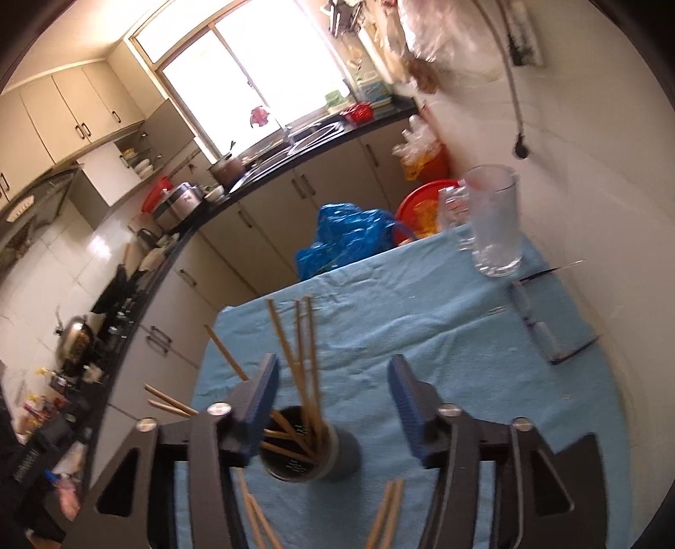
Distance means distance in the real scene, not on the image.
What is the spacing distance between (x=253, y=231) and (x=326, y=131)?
729 millimetres

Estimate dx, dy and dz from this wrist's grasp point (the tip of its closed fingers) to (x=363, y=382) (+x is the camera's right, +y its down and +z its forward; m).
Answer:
(0.041, 0.086, 0.207)

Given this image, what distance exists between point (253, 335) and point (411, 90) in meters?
1.18

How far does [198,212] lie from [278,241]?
1.851ft

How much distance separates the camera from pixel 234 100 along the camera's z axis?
1.38 metres

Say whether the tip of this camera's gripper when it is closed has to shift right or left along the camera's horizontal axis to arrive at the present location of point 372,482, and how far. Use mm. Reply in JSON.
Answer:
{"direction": "right", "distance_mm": 45}

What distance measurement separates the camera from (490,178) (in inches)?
11.00

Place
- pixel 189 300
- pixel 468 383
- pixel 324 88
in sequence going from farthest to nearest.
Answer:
pixel 324 88 → pixel 189 300 → pixel 468 383

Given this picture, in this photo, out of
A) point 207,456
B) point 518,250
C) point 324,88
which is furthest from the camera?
point 324,88

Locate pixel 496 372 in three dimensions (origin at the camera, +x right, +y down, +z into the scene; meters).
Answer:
(0.197, 0.097, 0.256)

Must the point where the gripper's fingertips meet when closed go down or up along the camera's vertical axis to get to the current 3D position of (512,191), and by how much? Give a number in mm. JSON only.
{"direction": "up", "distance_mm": 158}

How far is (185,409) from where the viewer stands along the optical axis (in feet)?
0.62

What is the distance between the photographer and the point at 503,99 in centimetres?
33.8

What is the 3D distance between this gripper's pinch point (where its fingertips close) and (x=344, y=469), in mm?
189

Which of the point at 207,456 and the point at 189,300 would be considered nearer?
the point at 207,456

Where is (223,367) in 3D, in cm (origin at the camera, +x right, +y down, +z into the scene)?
(-22.5, 15.5, 48.6)

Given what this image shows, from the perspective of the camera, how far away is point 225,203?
1.32 meters

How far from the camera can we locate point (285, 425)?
23.8cm

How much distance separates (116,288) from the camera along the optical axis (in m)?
0.97

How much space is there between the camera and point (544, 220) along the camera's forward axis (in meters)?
0.42

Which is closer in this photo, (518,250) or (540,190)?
(518,250)

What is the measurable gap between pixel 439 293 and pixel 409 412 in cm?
33.0

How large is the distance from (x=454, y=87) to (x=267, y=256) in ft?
4.50

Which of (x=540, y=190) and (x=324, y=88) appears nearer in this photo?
(x=540, y=190)

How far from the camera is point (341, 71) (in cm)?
120.8

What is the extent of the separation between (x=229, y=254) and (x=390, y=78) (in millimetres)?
1412

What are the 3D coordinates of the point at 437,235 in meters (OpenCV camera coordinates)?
(0.197, -0.106, 0.453)
